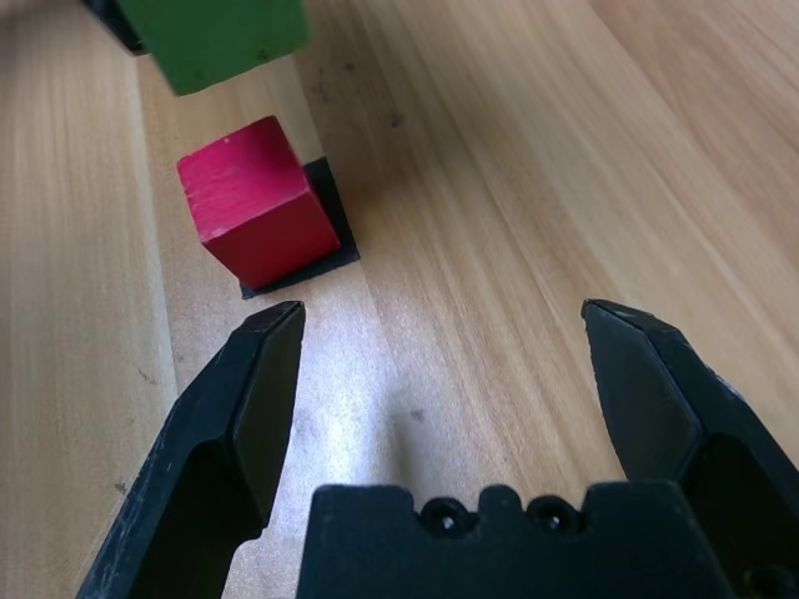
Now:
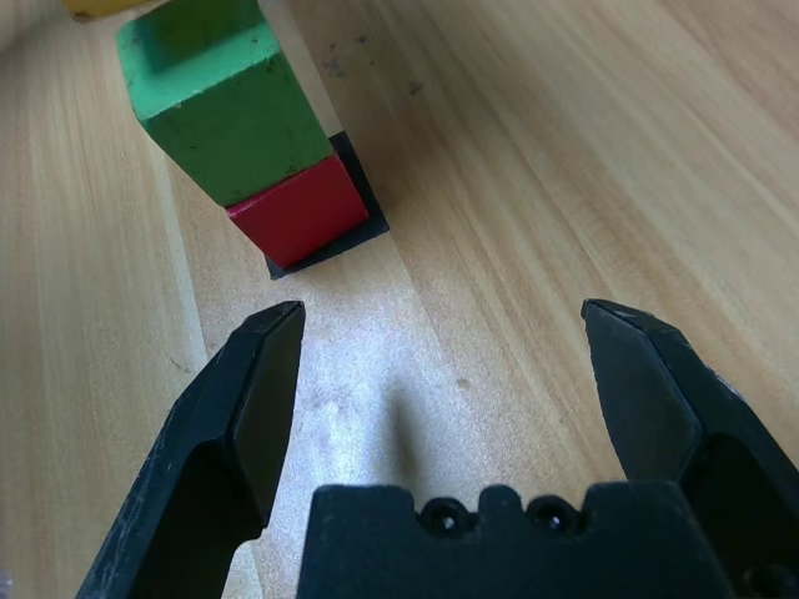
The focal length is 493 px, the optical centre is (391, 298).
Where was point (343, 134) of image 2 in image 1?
[324, 160]
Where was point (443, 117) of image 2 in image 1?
[421, 152]
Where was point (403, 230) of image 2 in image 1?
[373, 260]
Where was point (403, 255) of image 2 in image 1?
[371, 285]
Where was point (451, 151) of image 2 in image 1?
[425, 186]
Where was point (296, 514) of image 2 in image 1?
hidden
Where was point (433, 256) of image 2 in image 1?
[399, 289]
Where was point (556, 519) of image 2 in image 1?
on the gripper
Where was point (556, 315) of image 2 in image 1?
[509, 355]
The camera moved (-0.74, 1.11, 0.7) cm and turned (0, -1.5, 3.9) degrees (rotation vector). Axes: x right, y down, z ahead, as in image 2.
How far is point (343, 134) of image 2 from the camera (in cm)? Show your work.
In image 1: (324, 160)
Lens distortion: small
Corrected for the turn = (324, 160) rotated by (0, 1.5, -3.9) degrees = (328, 165)
Parallax in y = 165 - 134 = 31 px
Pixels from centre = 165 - 298 = -133 px
Depth = (focal length * move down - pixels from centre * move ahead) / parallax = (493 * 1.11 - (-133) * 0.7) / 31 = (547.23 - (-93.1)) / 31 = 640.33 / 31 = 20.7 cm
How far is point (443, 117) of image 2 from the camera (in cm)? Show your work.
In image 1: (421, 152)
Lens distortion: small
Corrected for the turn = (421, 152) rotated by (0, 1.5, -3.9) degrees = (424, 150)
Parallax in y = 150 - 117 = 33 px
Pixels from centre = 150 - 298 = -148 px
Depth = (focal length * move down - pixels from centre * move ahead) / parallax = (493 * 1.11 - (-148) * 0.7) / 33 = (547.23 - (-103.6)) / 33 = 650.83 / 33 = 19.7 cm
